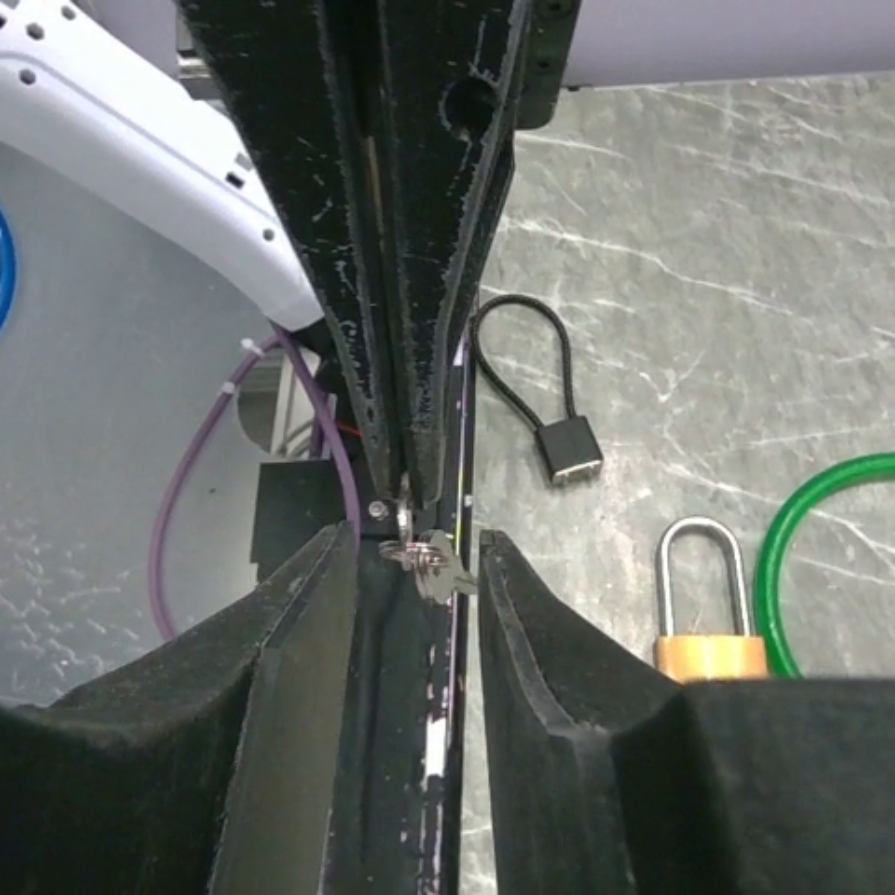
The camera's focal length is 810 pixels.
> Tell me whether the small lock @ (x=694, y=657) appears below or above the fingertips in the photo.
Below.
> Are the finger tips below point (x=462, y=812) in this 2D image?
No.
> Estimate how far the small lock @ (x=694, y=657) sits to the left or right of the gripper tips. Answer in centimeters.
Right by 13.9 centimeters.
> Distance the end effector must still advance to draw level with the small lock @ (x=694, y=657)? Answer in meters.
0.109 meters.
